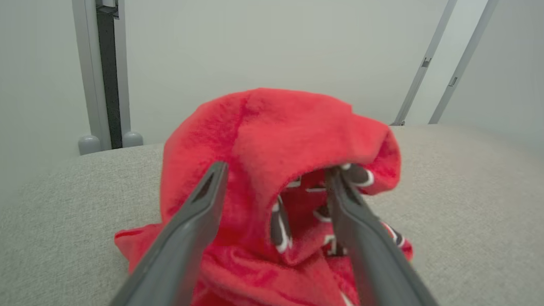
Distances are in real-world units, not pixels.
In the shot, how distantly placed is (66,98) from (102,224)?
1.280 ft

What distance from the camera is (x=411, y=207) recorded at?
0.26 meters

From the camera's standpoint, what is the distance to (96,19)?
0.44m

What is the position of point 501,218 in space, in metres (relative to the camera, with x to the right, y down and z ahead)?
(0.258, 0.073, 0.267)

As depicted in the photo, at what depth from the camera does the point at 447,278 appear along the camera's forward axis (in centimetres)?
18.8

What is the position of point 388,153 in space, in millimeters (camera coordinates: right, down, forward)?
(52, 0, 112)

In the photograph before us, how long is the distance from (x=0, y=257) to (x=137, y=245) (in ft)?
0.42

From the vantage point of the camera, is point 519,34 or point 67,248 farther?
point 519,34

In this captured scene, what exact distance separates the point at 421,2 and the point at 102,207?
42.58 inches

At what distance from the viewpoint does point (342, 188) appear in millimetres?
90

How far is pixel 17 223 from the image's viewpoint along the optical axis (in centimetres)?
21.5

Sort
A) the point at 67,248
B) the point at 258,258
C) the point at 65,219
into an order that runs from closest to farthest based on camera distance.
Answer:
the point at 258,258 → the point at 67,248 → the point at 65,219

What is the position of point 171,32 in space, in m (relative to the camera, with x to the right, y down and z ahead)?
(-0.200, -0.240, 0.508)

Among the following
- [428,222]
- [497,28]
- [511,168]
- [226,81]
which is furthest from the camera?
[497,28]

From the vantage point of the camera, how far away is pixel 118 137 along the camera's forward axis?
0.56 m

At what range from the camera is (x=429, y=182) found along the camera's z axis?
1.035ft

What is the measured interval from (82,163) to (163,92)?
0.993 ft

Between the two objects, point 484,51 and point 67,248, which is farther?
point 484,51

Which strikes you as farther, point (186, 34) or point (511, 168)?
point (186, 34)

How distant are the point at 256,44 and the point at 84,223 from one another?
532 mm

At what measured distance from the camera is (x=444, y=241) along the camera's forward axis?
223mm

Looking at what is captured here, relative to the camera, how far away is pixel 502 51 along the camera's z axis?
815mm

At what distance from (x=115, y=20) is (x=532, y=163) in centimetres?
80.9
